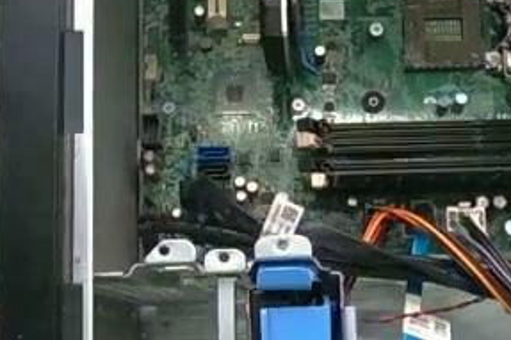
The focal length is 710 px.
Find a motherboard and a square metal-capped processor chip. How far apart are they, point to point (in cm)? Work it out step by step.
Motherboard: pixel (387, 20), depth ≈ 37.7 cm
Square metal-capped processor chip: pixel (442, 25), depth ≈ 37.5 cm
Offset in the image plane ≈ 2.9 cm
Depth offset = 37.7 - 37.5 = 0.2 cm
Total distance = √(offset in the image plane² + depth offset²) = √(2.9² + 0.2²) = 2.9 cm
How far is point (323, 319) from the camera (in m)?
0.22
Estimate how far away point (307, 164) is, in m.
0.36
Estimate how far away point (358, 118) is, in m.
0.37
